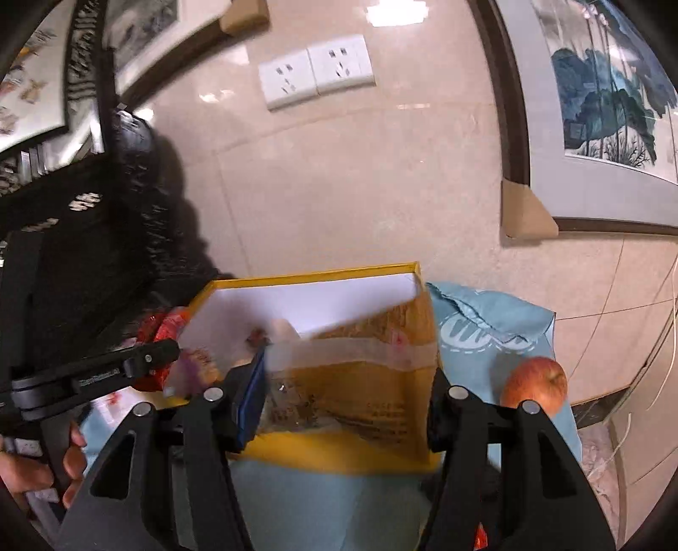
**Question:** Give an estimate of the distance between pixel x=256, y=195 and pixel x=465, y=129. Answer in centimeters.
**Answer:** roughly 35.7 centimeters

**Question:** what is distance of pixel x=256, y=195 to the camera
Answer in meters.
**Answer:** Depth: 0.427 meters.

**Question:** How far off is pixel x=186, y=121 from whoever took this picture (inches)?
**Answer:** I'd say 14.7 inches.

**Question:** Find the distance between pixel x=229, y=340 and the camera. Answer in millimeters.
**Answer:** 418 millimeters, roughly.

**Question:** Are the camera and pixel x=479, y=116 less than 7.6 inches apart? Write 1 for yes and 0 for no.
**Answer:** 0

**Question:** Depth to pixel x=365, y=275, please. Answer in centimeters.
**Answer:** 34.3 centimeters, roughly.

